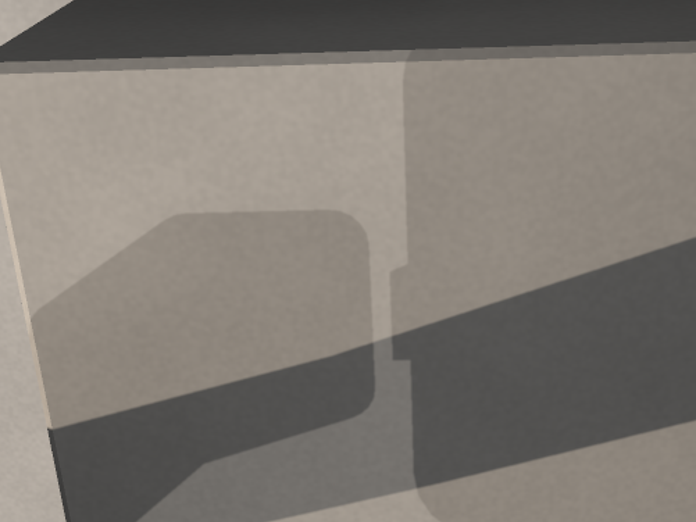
From where the picture was taken, the spot at <247, 461> is about 10.2cm away.
The image puts the spot at <82, 281> at a depth of 9.5cm.
The range from the camera to the box near <424, 282> is 9.3cm.
Seen from the camera, the spot at <364, 20> lies at a depth of 9.8cm.
The segment joining the spot at <410, 396> and the box near <424, 282> has a length of 1.2cm.
From the viewpoint of this photo, the spot at <22, 38> is 9.7cm away.
The estimated distance from the spot at <247, 461> to the spot at <22, 38> is 4.4cm.
The estimated distance from the spot at <364, 20> to the spot at <29, 279> is 3.8cm.
